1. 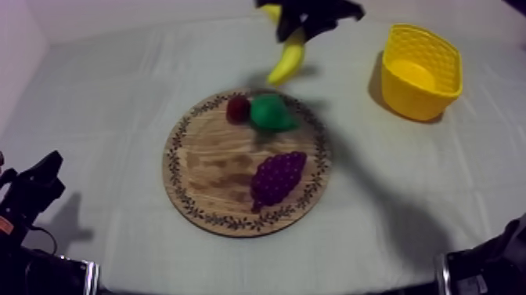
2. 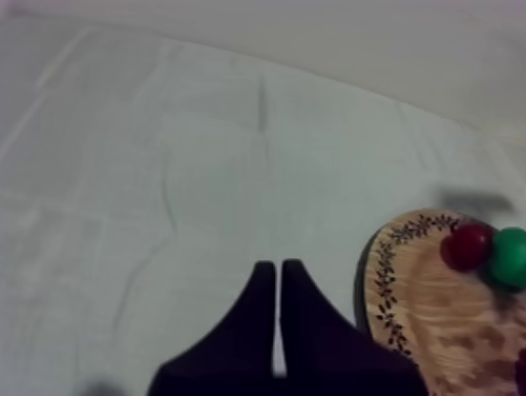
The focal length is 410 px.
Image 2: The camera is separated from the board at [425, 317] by 13.4 in.
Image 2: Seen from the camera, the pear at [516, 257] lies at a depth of 14.0 in.
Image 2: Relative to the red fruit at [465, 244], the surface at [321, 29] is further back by 9.1 in.
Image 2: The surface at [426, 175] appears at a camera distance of 20.6 in.
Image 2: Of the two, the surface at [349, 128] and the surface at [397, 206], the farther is the surface at [349, 128].
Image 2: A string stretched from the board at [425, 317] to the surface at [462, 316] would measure 1.8 in.
